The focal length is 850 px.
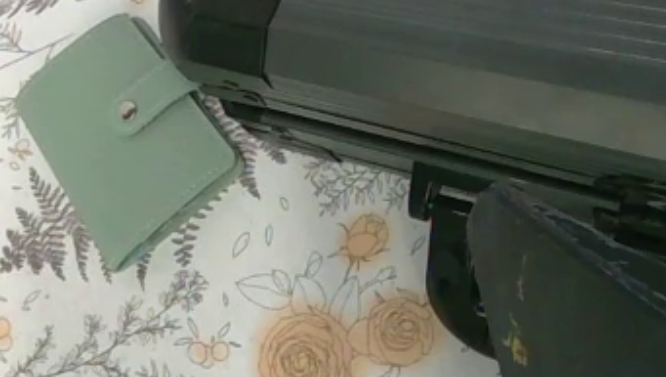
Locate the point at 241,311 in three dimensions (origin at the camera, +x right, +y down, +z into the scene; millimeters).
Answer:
(-40, 52, 366)

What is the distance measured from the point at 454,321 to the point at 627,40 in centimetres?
13.4

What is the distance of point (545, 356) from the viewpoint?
0.123 meters

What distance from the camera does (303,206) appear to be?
1.208 ft

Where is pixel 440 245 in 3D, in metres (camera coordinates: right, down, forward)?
(0.038, 0.020, 0.317)

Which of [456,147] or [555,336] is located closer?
[555,336]

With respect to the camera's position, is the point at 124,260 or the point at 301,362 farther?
the point at 124,260

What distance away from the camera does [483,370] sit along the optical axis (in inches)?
13.17

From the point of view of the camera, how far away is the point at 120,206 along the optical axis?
0.374 metres

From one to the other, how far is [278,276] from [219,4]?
138 mm

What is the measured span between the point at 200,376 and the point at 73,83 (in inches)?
5.86

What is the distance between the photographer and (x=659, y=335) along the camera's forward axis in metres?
0.091

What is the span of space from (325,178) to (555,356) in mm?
252

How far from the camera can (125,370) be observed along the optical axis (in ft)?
1.230

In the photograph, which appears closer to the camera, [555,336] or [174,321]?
[555,336]

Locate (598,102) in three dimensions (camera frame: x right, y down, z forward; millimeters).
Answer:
(69, -23, 231)

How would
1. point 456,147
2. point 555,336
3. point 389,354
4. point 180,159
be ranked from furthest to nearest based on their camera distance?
point 180,159 → point 389,354 → point 456,147 → point 555,336

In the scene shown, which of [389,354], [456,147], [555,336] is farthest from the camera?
[389,354]

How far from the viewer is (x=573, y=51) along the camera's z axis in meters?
0.234

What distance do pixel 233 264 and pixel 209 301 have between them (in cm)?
1.9

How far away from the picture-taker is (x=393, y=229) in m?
0.355

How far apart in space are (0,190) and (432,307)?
0.223 m

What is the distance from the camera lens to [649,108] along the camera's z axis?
227 millimetres
